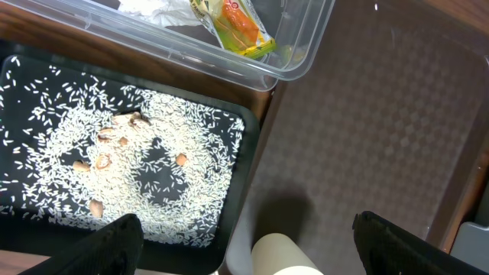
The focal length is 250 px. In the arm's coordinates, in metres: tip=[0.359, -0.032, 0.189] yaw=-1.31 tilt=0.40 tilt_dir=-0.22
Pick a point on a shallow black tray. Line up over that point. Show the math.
Shallow black tray: at (29, 237)
Going straight down, the gripper lands at: (213, 149)
Error right in the picture: about -0.190 m
Error up in the picture: about -0.086 m
Picture right, in the arm's axes = (cos(yaw), sin(yaw)) = (cos(-1.31), sin(-1.31)) = (0.258, -0.966)
Picture up, in the arm's axes = (-sin(yaw), cos(yaw)) = (0.966, 0.258)
Move = error right * picture right + error up * picture up = -0.190 * (0.258, -0.966) + (-0.086) * (0.966, 0.258) = (-0.132, 0.161) m
New position = tip + move = (0.359, -0.032) + (-0.132, 0.161) = (0.227, 0.129) m
Distance to move = sqrt((-0.132)^2 + 0.161^2) = 0.208 m
Lined up to begin with (within 0.02 m)? 0.208 >= 0.02, so no
